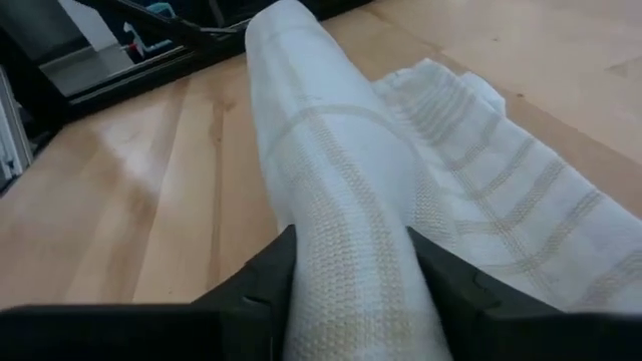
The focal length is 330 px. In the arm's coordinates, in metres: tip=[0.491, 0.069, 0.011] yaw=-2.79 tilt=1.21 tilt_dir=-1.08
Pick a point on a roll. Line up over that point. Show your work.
Roll: at (331, 201)
Spot straight below the gripper: (354, 237)
Offset right in the image ≈ 0.000 m
Offset up in the image ≈ -0.003 m
Image right, in the arm's axes = (cos(yaw), sin(yaw)) = (cos(-2.79), sin(-2.79)) = (-0.939, -0.344)
Image up, in the arm's axes = (-sin(yaw), cos(yaw)) = (0.344, -0.939)
Move = offset right × image right + offset up × image up = 0.000 × (-0.939, -0.344) + (-0.003) × (0.344, -0.939) = (-0.001, 0.003) m
Goal = tip + move = (0.491, 0.069) + (-0.001, 0.003) = (0.490, 0.072) m
Distance to move = √((-0.001)² + 0.003²) = 0.003 m
Lined up before moving (within 0.02 m)? 0.003 < 0.02, so yes
